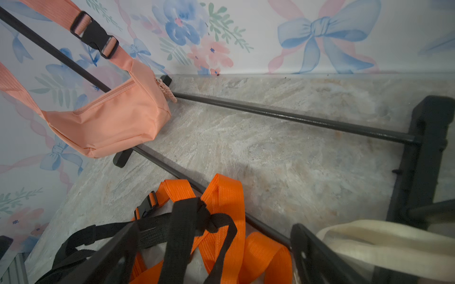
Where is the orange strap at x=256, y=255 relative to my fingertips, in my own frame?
right by 4.9 cm, then down by 12.1 cm, then forward by 5.8 cm
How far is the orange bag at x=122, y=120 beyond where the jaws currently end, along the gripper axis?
approximately 31.9 cm
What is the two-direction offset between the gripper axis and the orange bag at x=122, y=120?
left by 24.4 cm, then down by 4.7 cm
